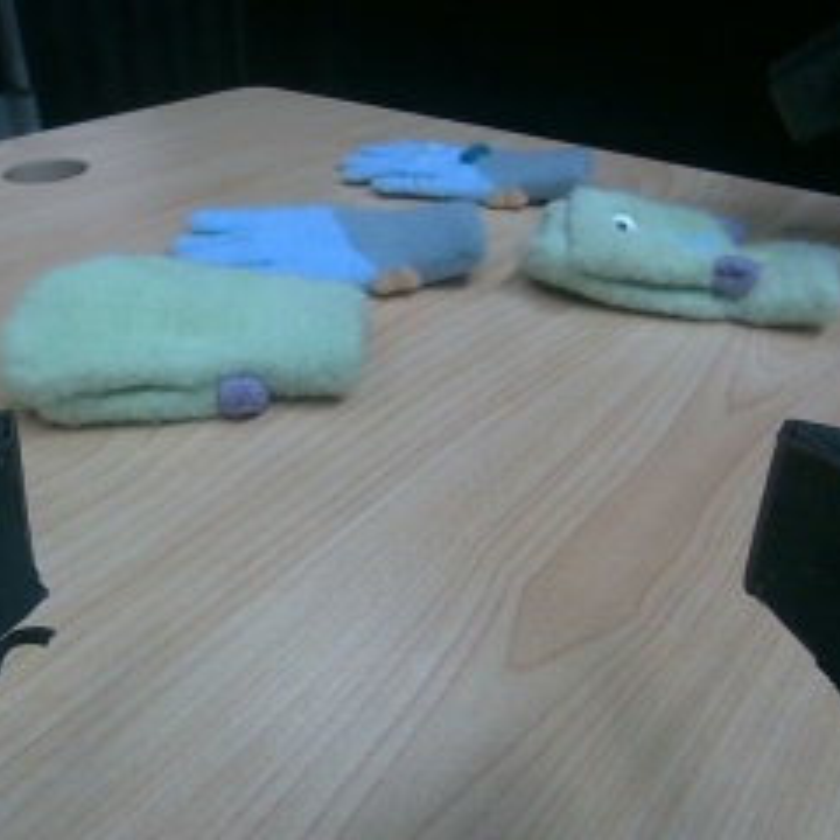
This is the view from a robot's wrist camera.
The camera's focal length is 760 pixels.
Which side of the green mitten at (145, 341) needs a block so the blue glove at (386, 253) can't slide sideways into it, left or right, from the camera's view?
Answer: right
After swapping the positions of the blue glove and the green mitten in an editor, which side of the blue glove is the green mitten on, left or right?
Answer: right
